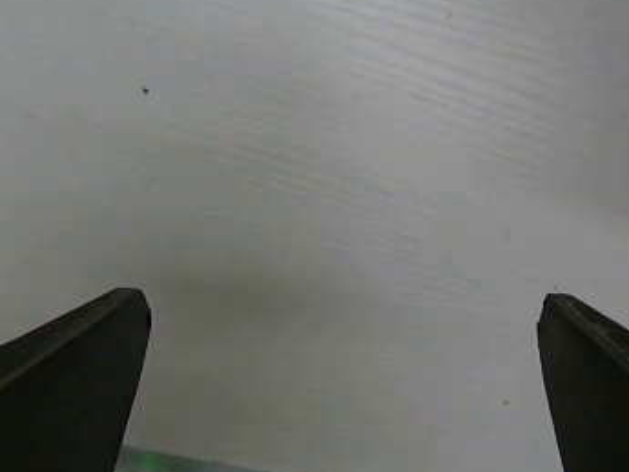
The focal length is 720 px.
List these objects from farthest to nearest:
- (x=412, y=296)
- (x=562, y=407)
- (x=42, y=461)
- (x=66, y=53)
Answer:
(x=412, y=296), (x=66, y=53), (x=562, y=407), (x=42, y=461)

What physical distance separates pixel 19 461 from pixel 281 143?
197 millimetres

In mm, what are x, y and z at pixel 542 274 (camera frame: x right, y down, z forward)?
(99, 17, 303)

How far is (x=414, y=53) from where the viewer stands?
0.909 feet

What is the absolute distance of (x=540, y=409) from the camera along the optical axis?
32.1 centimetres

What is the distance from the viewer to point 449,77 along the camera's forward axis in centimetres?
28.0

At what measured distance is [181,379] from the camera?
308mm

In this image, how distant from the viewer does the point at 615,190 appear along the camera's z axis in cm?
29.5

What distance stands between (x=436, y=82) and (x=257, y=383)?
0.481 feet

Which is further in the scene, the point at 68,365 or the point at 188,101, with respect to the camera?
the point at 188,101

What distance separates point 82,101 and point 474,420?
21.4cm

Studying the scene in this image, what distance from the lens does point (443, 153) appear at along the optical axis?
288mm

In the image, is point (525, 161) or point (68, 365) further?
point (525, 161)

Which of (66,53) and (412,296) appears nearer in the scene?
(66,53)

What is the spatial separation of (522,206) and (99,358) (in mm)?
211

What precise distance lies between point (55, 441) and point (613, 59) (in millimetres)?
255

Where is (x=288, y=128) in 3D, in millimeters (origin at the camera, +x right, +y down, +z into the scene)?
(-10, -42, 283)

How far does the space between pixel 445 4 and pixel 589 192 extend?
9.9cm

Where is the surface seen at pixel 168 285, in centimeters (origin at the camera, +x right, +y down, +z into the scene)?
(-5.9, 2.0, 29.7)

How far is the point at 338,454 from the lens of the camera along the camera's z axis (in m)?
0.321

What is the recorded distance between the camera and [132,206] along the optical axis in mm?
288

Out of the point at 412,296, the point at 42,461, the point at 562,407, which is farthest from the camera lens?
the point at 412,296

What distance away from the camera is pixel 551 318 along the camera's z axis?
13.8 centimetres
